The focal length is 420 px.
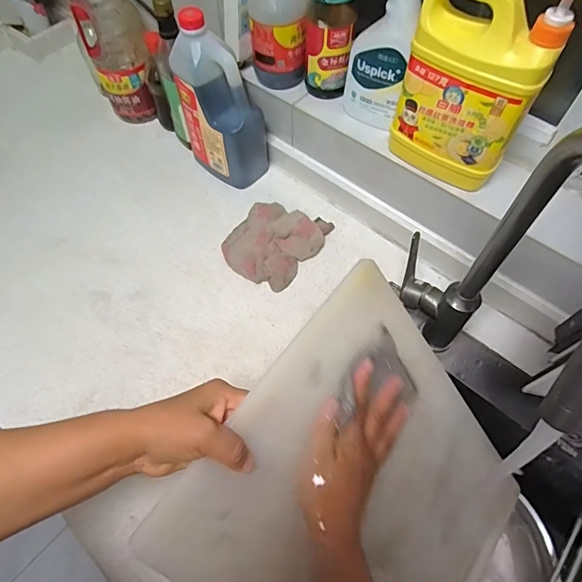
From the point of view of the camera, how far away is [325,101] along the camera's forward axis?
0.647 m

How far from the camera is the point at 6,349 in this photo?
59.5 centimetres

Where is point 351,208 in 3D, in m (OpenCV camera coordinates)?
(0.102, -0.141, 0.702)

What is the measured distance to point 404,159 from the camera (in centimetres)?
57.0

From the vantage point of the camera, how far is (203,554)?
1.124ft

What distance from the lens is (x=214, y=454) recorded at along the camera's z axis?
12.74 inches

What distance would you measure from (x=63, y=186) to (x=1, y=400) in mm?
364

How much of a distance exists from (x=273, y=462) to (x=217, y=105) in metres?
0.500

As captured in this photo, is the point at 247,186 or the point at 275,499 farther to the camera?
the point at 247,186

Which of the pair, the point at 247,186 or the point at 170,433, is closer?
the point at 170,433

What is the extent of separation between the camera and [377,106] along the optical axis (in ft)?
1.922

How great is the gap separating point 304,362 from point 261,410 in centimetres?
5.7

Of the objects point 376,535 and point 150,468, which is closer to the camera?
point 150,468

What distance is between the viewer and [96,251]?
655 mm

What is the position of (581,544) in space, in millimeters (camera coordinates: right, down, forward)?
(350, 305, 534)

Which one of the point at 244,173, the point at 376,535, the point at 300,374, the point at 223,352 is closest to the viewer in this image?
the point at 300,374

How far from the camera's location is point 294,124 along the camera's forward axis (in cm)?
67.2

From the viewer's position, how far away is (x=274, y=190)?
0.732 m

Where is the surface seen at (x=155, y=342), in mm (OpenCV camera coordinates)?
(-193, 71, 590)

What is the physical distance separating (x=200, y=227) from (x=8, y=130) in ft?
1.793

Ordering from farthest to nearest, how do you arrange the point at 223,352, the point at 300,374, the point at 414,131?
the point at 223,352 > the point at 414,131 > the point at 300,374

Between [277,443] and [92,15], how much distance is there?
74.8 cm

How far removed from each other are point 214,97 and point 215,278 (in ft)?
0.889
